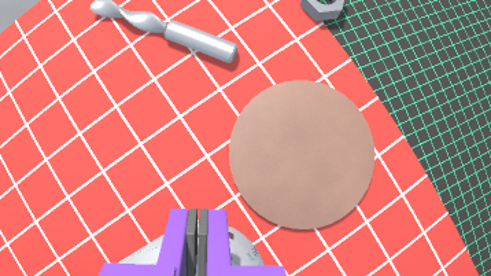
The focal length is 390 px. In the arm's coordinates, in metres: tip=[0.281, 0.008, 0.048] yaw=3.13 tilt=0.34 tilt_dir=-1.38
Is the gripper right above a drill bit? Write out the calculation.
Drill bit: at (172, 30)
Going straight down, the gripper lands at: (216, 210)
Gap right in the picture ≈ -0.027 m
Gap up in the picture ≈ 0.108 m
Picture right, in the arm's axes = (cos(yaw), sin(yaw)) = (cos(3.13), sin(3.13)) = (-1.000, 0.012)
Picture up, in the arm's axes = (-sin(yaw), cos(yaw)) = (-0.012, -1.000)
Move = gap right × picture right + gap up × picture up = -0.027 × (-1.000, 0.012) + 0.108 × (-0.012, -1.000) = (0.026, -0.108) m
New position = tip + move = (0.281, 0.008) + (0.026, -0.108) = (0.307, -0.100) m
Length of the move = √(0.026² + (-0.108)²) = 0.111 m
Lined up (within 0.02 m)? 0.111 ≥ 0.02, so no
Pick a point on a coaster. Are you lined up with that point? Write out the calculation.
Coaster: at (302, 154)
Going straight down, the gripper lands at: (216, 210)
Gap right in the picture ≈ 0.050 m
Gap up in the picture ≈ 0.034 m
Picture right, in the arm's axes = (cos(yaw), sin(yaw)) = (cos(3.13), sin(3.13)) = (-1.000, 0.012)
Picture up, in the arm's axes = (-sin(yaw), cos(yaw)) = (-0.012, -1.000)
Move = gap right × picture right + gap up × picture up = 0.050 × (-1.000, 0.012) + 0.034 × (-0.012, -1.000) = (-0.050, -0.033) m
New position = tip + move = (0.281, 0.008) + (-0.050, -0.033) = (0.231, -0.025) m
Length of the move = √((-0.050)² + (-0.033)²) = 0.060 m
Lined up (within 0.02 m)? 0.060 ≥ 0.02, so no
